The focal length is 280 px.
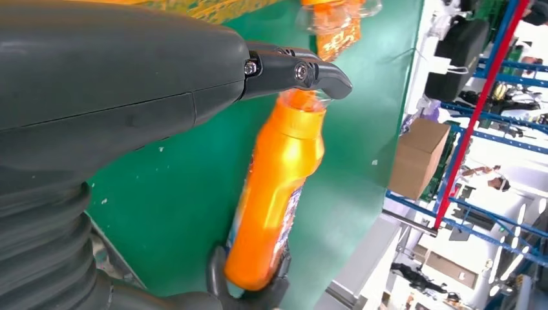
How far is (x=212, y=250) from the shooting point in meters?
0.365

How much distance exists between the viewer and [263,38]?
306mm
